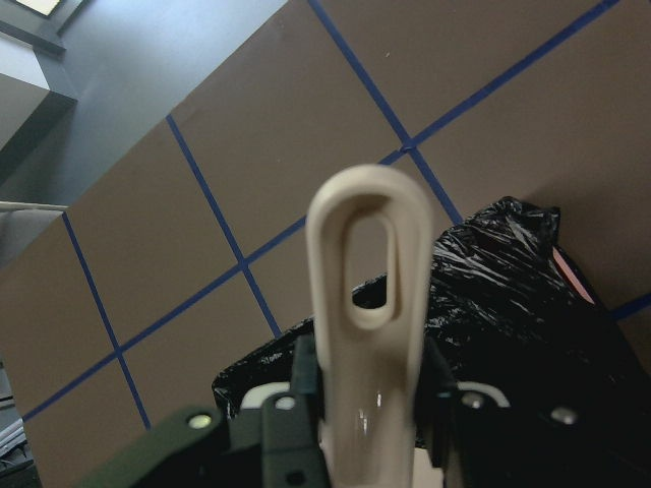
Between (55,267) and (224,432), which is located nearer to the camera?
(224,432)

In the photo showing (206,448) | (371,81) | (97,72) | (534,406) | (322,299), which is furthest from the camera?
(97,72)

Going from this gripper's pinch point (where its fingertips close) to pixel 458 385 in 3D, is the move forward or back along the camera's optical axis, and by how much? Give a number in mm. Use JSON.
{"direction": "back", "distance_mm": 40}

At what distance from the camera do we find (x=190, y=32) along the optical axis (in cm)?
158.0

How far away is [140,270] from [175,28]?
1257 mm

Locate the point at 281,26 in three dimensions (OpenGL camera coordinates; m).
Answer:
(-0.063, 0.260, -0.569)

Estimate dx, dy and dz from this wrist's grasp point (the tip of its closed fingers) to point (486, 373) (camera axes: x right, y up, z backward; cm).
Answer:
(11.3, -6.7, -22.6)

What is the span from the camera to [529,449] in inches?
3.46

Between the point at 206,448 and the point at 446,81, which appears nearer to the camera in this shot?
the point at 206,448

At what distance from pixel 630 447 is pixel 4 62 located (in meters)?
2.121

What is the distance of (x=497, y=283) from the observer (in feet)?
1.193

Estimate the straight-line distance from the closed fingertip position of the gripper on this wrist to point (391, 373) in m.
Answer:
0.023

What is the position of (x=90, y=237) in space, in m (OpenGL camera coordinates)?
(-0.360, 0.009, -0.701)

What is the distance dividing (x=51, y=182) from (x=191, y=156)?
5.129 ft

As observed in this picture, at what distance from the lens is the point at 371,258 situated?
0.513 metres

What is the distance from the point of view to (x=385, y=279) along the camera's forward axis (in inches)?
16.57

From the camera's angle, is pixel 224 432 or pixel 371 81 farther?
pixel 371 81

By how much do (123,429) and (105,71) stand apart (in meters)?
1.526

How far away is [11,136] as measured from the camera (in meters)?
1.882

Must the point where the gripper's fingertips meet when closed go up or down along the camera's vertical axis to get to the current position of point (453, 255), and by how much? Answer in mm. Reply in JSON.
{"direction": "up", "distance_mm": 29}

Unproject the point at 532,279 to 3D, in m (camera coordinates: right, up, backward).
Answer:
(0.146, -0.026, -0.350)

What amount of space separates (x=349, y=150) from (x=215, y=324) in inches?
10.80

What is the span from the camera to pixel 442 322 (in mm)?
393

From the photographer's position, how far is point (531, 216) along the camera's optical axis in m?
0.350

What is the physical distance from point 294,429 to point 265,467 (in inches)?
0.61

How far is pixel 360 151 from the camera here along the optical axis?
522mm

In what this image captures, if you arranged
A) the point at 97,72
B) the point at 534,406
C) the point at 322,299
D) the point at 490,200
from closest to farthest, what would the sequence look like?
the point at 322,299, the point at 534,406, the point at 490,200, the point at 97,72
